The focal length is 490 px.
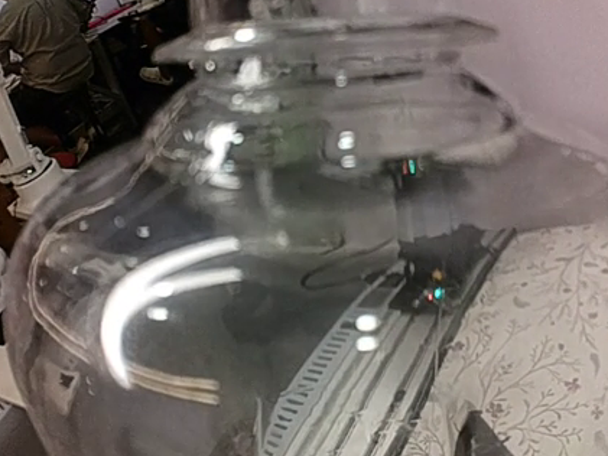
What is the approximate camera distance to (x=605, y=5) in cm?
48.8

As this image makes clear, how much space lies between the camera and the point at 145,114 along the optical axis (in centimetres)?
344.1

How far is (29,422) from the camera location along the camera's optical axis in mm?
520

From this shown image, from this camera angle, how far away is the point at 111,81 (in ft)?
10.15

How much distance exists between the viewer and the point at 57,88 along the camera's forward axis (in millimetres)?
2389

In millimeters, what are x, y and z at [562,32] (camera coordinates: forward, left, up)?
(541, -334, 251)

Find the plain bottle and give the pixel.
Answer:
(321, 313)

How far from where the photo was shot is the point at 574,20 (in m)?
0.52

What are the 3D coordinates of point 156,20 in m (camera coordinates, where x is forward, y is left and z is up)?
(3.355, 1.132, 1.517)

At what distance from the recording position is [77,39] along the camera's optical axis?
2402 mm

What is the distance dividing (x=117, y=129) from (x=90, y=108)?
26.9 centimetres

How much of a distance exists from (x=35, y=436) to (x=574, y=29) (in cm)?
84.1

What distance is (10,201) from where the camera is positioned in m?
0.94

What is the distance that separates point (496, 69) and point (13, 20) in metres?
2.42

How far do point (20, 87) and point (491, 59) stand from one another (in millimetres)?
2567
